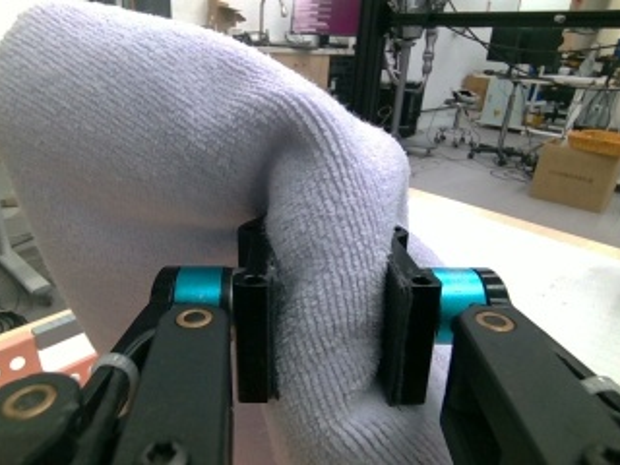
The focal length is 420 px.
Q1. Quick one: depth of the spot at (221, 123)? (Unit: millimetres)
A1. 86

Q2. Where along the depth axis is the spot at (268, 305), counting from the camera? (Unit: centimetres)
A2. 7.6

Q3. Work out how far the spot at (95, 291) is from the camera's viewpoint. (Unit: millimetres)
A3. 117

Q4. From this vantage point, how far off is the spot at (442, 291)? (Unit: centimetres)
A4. 8.2

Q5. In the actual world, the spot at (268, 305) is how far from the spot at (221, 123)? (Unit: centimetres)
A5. 3.9

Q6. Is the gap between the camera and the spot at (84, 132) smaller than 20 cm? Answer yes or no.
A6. Yes

